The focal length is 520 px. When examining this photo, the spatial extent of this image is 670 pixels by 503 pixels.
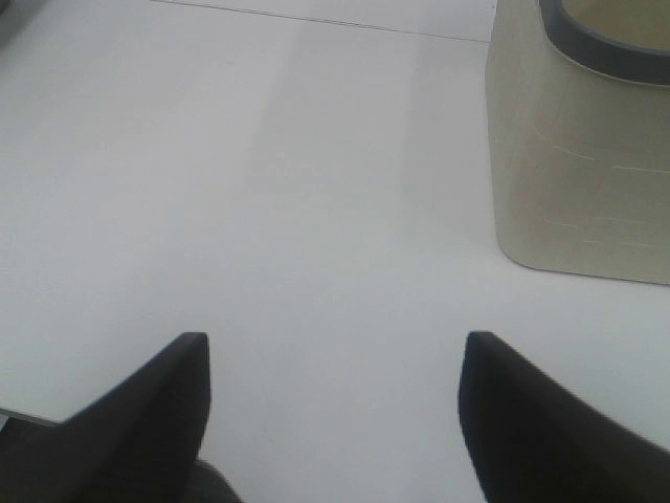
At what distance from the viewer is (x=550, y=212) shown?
37.7 centimetres

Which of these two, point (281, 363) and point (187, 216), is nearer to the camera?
point (281, 363)

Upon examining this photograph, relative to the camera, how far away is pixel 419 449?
0.342 m

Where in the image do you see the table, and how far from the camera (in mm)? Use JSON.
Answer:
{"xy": [315, 210], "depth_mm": 471}

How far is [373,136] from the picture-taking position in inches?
20.99

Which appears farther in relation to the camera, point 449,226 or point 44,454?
point 449,226

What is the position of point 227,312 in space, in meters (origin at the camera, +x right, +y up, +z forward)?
(-0.083, -0.061, 0.406)

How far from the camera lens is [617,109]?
0.300 metres

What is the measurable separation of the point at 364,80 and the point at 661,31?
0.322m

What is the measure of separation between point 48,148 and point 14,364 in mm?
235

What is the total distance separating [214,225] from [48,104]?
0.862 ft

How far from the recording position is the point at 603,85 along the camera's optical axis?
290mm

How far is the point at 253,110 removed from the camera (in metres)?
0.560

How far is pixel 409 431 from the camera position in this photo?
13.72 inches

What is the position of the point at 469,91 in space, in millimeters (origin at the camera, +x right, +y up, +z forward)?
(148, 156, 579)

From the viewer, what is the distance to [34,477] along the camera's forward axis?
0.211ft

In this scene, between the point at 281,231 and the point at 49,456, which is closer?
the point at 49,456

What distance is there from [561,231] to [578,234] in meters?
0.012
